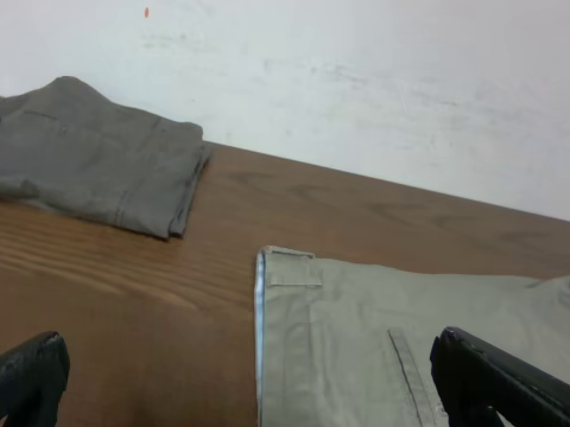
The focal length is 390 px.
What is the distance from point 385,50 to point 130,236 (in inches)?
15.85

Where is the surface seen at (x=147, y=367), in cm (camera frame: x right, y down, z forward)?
(-9.5, 10.6, 25.7)

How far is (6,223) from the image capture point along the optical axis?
0.33m

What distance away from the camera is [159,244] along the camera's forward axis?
0.36 metres

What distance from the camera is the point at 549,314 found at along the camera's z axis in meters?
0.42

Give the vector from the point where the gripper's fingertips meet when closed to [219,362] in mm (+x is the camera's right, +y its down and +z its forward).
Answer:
(-39, 74, 181)

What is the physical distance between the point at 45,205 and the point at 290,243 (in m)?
0.25

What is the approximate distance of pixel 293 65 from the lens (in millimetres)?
529

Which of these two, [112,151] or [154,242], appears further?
[112,151]

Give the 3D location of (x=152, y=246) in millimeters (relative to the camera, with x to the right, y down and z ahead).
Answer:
(-127, 31, 359)

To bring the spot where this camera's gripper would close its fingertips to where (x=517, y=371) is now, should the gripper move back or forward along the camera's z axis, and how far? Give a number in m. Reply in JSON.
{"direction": "back", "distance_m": 0.020}

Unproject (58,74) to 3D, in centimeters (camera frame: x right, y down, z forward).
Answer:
(-32.7, -20.2, 52.7)

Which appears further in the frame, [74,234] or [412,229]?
[412,229]

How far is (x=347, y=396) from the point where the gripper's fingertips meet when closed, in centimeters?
21.6

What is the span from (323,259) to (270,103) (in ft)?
0.87

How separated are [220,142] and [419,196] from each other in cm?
31.8

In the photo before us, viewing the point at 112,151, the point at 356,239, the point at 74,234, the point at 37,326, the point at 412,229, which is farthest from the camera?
the point at 412,229

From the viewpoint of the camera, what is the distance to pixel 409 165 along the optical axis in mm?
612

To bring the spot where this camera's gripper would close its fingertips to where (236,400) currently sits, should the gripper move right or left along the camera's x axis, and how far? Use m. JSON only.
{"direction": "left", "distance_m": 0.023}

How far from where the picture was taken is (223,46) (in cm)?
51.4

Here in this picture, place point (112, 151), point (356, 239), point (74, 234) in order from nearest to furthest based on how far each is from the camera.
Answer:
point (74, 234) < point (112, 151) < point (356, 239)

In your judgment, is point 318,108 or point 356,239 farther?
point 318,108

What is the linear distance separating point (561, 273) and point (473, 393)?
0.54 m

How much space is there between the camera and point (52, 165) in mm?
367

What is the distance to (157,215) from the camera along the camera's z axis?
35.9cm

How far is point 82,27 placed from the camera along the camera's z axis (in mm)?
497

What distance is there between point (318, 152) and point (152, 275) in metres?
0.35
